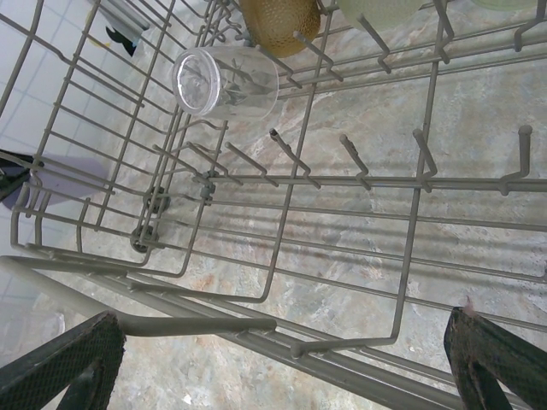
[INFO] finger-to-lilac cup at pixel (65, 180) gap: 350 millimeters
